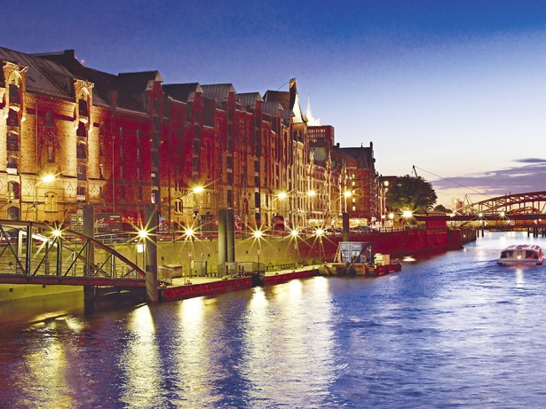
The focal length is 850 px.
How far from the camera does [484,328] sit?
56.5 metres

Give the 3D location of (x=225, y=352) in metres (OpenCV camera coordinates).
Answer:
(-2.54, 7.98, 45.57)

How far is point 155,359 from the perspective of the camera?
4292 cm

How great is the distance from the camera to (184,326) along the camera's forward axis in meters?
52.9

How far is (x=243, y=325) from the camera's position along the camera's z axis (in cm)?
5503

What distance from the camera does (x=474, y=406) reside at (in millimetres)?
35434

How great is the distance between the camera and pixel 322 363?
43502mm

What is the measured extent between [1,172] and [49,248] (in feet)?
80.9

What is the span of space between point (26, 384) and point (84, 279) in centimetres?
2112

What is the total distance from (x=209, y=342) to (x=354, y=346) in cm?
826

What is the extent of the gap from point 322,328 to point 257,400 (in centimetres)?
2015

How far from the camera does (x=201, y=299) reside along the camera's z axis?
66.7 m

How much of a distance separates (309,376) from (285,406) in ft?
19.5

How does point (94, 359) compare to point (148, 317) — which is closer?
point (94, 359)

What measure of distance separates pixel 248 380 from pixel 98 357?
28.0 ft

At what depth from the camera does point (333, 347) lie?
48158mm

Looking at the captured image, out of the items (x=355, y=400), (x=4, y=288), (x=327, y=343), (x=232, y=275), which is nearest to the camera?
(x=355, y=400)

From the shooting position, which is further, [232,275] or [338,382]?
[232,275]

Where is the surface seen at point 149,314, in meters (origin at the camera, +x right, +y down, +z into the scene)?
(-8.47, 7.56, 57.82)

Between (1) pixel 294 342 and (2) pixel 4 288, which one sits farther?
(2) pixel 4 288

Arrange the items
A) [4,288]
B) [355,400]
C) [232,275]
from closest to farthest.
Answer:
[355,400], [4,288], [232,275]

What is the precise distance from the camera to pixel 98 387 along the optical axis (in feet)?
120

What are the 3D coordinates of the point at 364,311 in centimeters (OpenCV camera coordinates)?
(684, 807, 6428)
